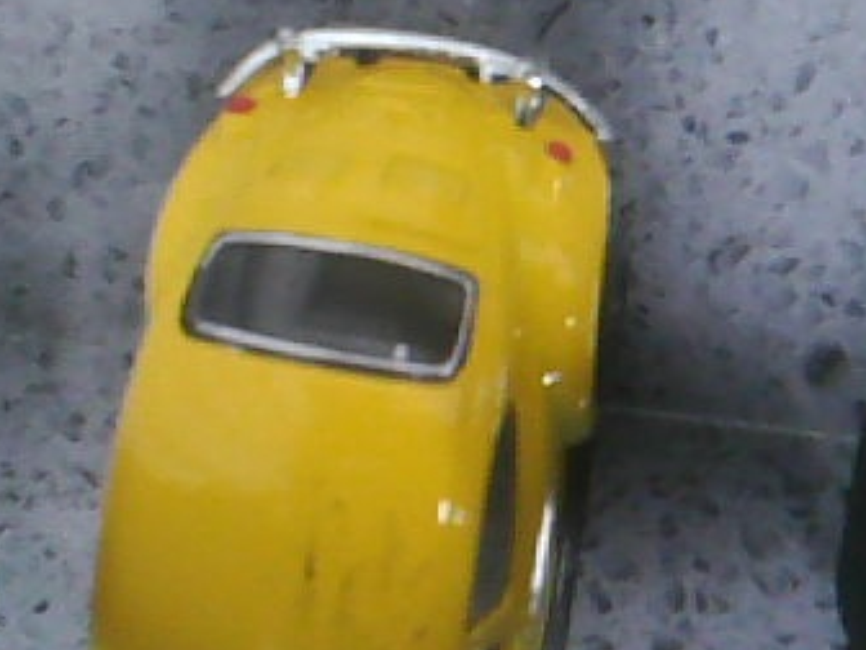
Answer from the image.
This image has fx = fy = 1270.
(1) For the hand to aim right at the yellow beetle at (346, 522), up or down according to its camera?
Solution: up
